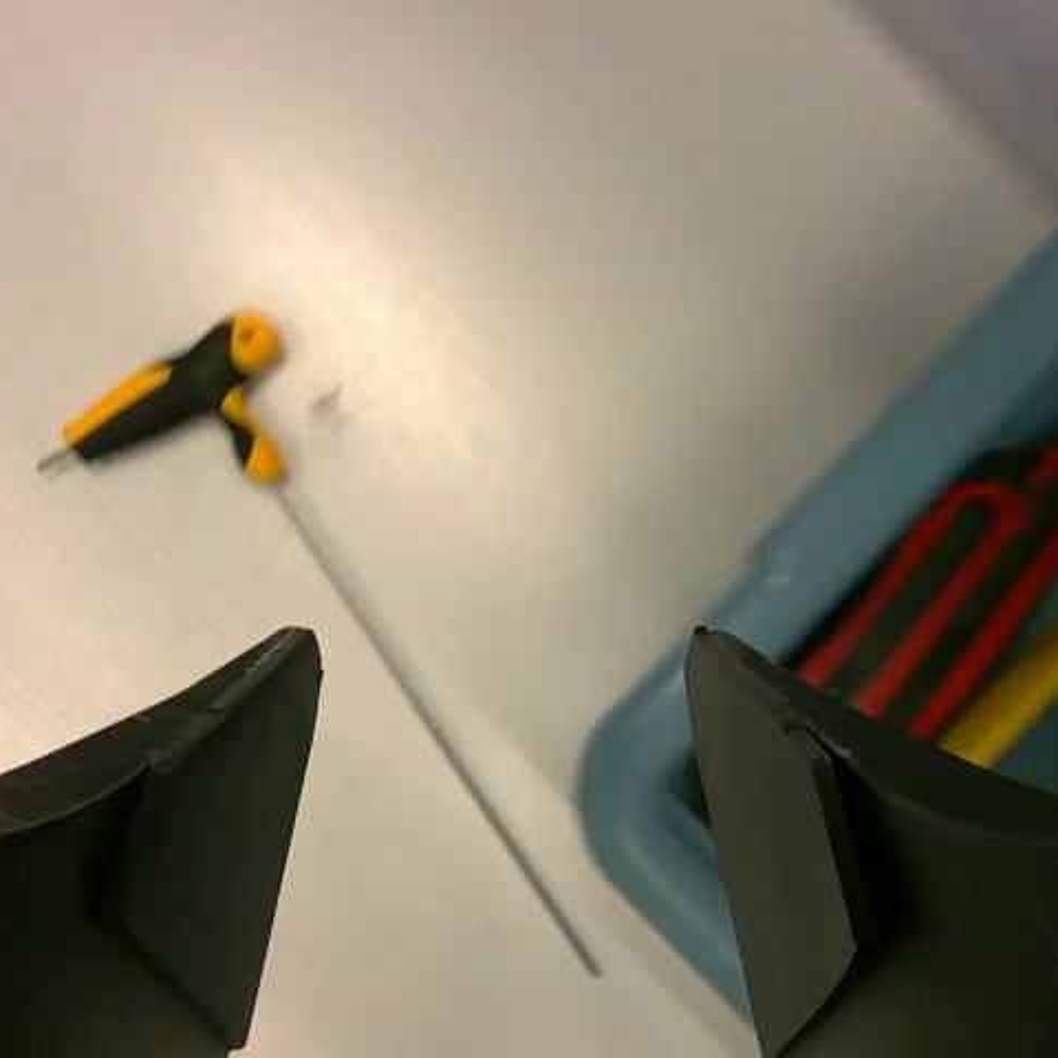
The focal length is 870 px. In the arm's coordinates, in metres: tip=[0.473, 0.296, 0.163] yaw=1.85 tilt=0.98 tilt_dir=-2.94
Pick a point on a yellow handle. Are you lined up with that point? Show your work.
Yellow handle: pixel (1037, 679)
Going straight down, the gripper lands at: (456, 639)
Offset right in the image ≈ 0.191 m
Offset up in the image ≈ -0.015 m
Image right, in the arm's axes = (cos(yaw), sin(yaw)) = (cos(1.85), sin(1.85)) = (-0.276, 0.961)
Image up, in the arm's axes = (-sin(yaw), cos(yaw)) = (-0.961, -0.276)
Move = offset right × image right + offset up × image up = 0.191 × (-0.276, 0.961) + (-0.015) × (-0.961, -0.276) = (-0.038, 0.188) m
New position = tip + move = (0.473, 0.296) + (-0.038, 0.188) = (0.435, 0.484) m
Length of the move = √((-0.038)² + 0.188²) = 0.192 m
Lined up (within 0.02 m)? 0.192 ≥ 0.02, so no
